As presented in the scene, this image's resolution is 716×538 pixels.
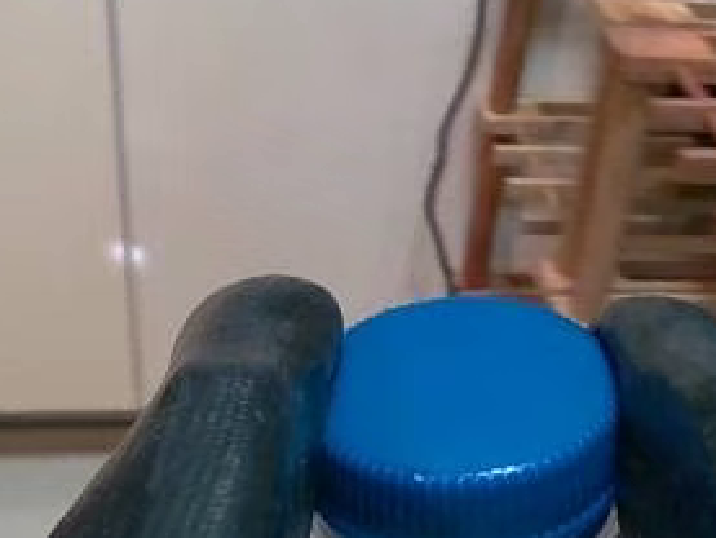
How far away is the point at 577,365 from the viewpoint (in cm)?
9.5

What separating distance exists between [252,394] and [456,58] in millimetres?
752

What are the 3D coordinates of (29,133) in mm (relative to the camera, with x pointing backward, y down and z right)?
(-827, -107, -257)

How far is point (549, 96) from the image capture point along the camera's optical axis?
812mm

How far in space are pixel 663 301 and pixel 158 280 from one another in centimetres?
86.7

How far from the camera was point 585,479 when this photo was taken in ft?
0.279

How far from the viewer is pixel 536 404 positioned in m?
0.090

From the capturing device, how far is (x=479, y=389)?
0.093 m

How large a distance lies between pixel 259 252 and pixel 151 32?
0.741ft

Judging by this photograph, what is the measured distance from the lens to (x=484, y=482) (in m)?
0.082

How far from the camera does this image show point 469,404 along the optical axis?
0.299ft

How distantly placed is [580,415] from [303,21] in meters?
0.718

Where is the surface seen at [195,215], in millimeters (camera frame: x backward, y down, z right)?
(-889, -45, -137)

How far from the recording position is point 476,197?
0.856 meters

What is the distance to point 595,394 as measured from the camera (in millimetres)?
90

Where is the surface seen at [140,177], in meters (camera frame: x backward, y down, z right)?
(-0.859, -0.075, -0.176)

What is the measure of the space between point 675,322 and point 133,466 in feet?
0.150

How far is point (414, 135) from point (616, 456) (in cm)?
77.0
